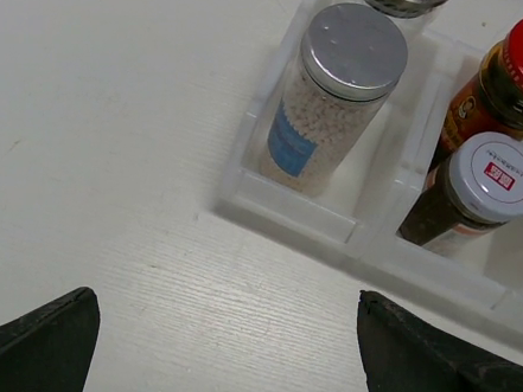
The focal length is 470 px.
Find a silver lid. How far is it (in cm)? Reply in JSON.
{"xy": [352, 46], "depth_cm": 24.7}
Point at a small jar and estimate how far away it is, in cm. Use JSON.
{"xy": [486, 186], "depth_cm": 29.5}
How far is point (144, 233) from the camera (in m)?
0.358
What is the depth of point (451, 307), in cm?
37.3
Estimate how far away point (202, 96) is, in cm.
40.0
